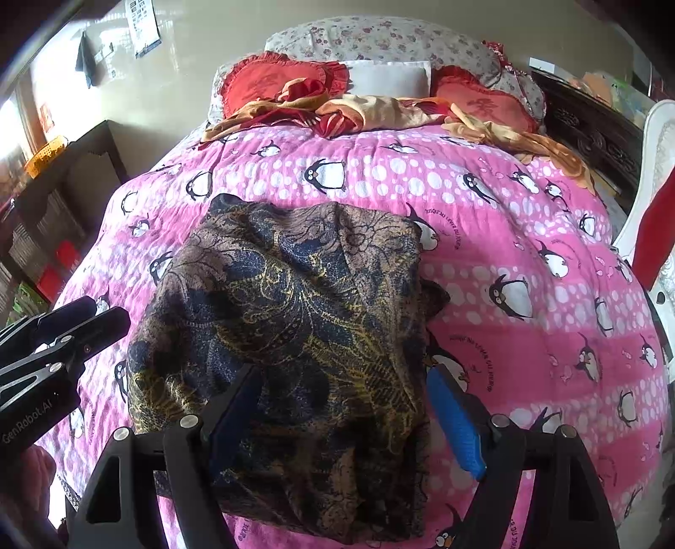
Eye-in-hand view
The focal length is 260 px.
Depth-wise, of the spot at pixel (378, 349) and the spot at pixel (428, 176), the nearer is the spot at pixel (378, 349).
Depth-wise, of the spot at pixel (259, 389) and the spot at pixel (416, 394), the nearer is the spot at pixel (259, 389).
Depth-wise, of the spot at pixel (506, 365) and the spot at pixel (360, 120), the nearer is the spot at pixel (506, 365).
